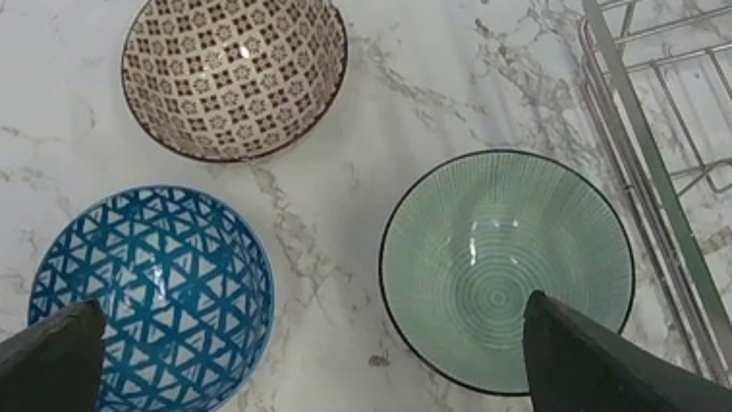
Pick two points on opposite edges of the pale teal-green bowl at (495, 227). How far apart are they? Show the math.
True span ≈ 11.2 cm
Opposite edges: (401, 335), (602, 197)
Apparent span = √((602 − 401)² + (335 − 197)²) = 244 px
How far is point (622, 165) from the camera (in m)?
0.408
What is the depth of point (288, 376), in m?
0.391
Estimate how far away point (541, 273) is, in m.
0.384
